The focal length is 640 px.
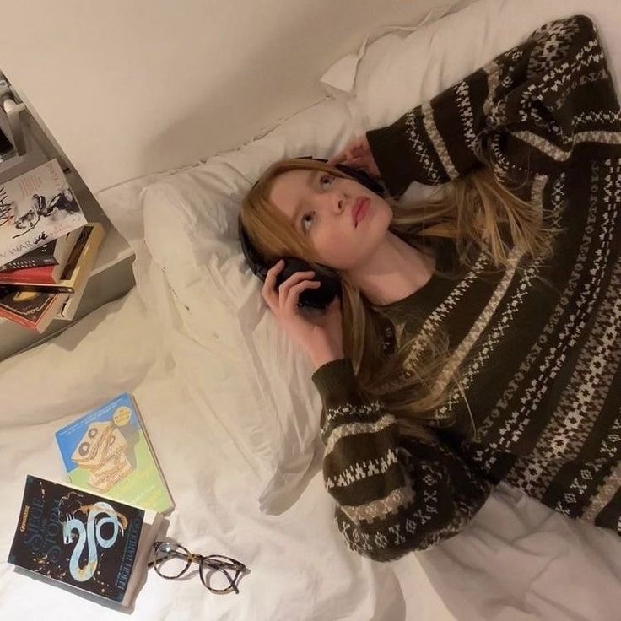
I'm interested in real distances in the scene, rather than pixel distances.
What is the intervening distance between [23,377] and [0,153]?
1.43 ft

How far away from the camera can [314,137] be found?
1.17 metres

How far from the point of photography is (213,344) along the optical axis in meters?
1.10

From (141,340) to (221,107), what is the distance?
49cm

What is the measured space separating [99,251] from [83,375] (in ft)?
0.82

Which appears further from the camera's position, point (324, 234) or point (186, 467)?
point (186, 467)

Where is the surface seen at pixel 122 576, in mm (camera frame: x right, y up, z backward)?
(-316, -448, -1079)

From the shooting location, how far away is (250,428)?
1053 millimetres

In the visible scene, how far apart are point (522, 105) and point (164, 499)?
90cm

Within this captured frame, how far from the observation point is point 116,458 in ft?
3.99

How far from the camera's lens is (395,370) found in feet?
3.51

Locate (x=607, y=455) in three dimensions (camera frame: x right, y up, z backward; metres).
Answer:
(0.46, -0.22, -0.99)

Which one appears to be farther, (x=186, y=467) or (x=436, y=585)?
(x=186, y=467)

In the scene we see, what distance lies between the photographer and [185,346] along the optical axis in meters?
1.16

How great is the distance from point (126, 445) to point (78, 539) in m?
0.19

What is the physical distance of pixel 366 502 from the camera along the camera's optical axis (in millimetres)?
933

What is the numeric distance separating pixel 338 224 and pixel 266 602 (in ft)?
2.03

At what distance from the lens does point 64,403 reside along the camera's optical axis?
126 cm

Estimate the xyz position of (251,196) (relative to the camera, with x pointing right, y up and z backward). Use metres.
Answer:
(-0.10, 0.19, -1.05)

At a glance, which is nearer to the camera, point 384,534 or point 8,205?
point 384,534

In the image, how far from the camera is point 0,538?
1.16 m
